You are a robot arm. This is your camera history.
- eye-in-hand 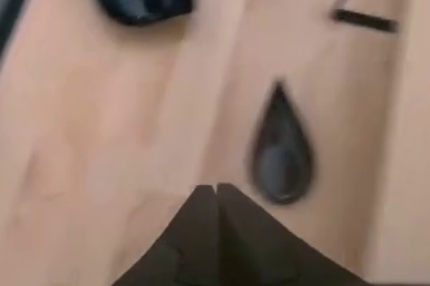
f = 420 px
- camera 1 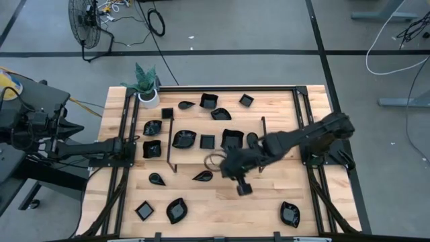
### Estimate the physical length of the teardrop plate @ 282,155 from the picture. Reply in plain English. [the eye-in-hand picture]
The actual length of the teardrop plate @ 282,155 is close to 97mm.

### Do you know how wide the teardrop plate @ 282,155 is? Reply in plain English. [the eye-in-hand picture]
The teardrop plate @ 282,155 measures 42mm across.

